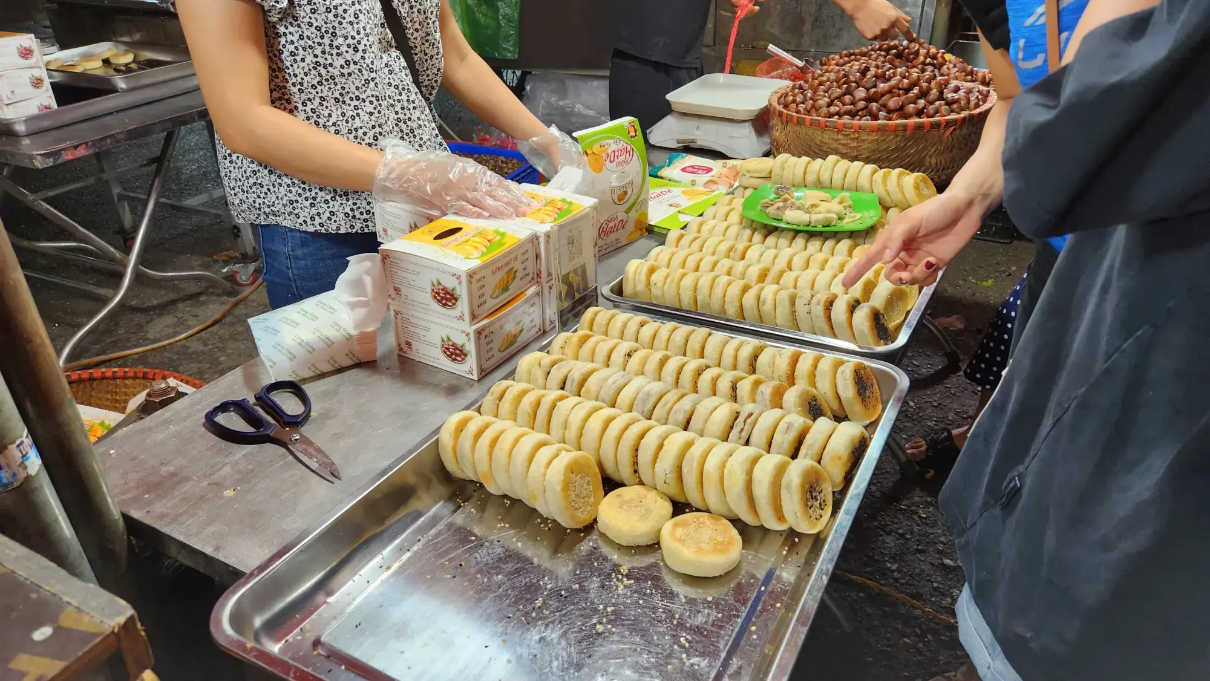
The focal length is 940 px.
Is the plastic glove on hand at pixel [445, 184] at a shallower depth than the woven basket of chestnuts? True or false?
True
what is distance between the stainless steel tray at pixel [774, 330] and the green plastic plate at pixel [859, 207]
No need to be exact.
36 centimetres
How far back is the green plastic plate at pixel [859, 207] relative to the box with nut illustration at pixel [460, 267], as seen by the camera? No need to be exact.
42 centimetres
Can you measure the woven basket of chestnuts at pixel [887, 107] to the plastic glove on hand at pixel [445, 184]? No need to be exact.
87 centimetres
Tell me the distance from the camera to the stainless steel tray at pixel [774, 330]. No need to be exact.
121 centimetres
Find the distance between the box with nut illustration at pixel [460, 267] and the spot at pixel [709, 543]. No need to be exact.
40 centimetres
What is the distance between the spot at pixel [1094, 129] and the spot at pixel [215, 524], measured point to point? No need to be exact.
85 centimetres
